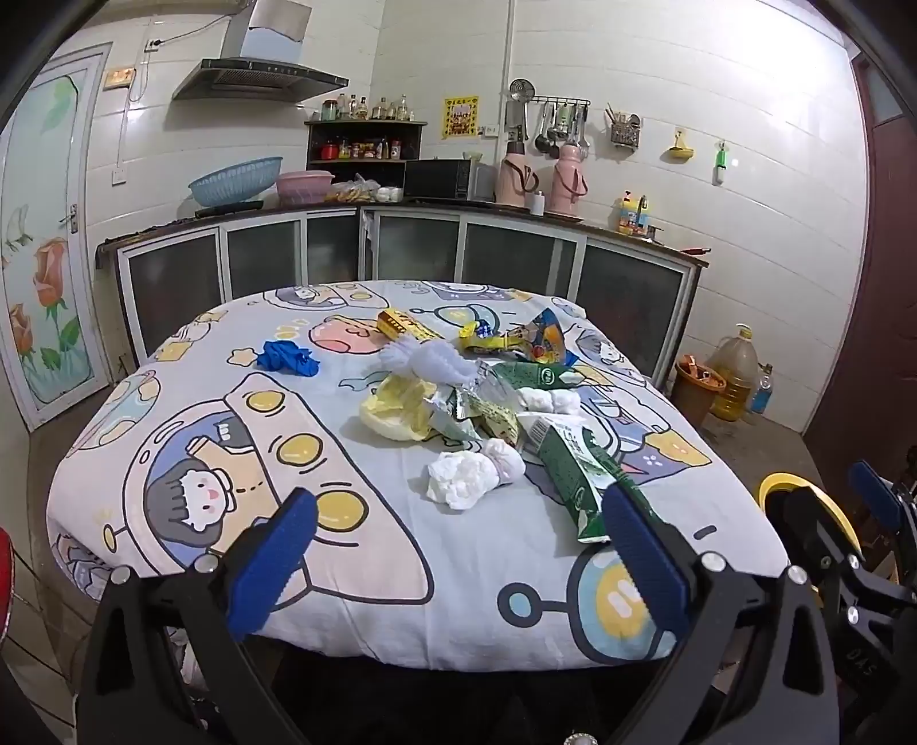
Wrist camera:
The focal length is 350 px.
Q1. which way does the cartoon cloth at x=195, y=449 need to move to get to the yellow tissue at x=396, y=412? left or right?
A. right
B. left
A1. A.

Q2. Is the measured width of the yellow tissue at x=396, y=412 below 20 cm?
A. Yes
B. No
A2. A.

